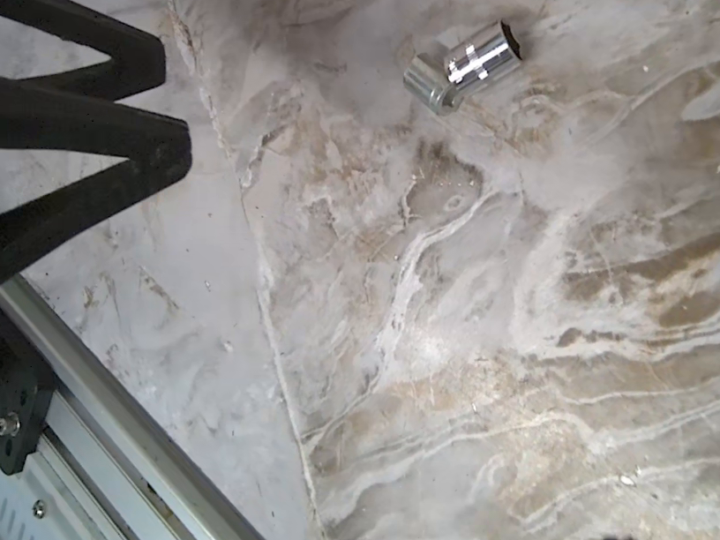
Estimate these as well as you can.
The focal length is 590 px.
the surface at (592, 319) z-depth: 198 millimeters
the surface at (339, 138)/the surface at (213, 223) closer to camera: the surface at (339, 138)
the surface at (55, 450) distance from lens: 408 millimeters
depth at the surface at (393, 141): 248 millimeters
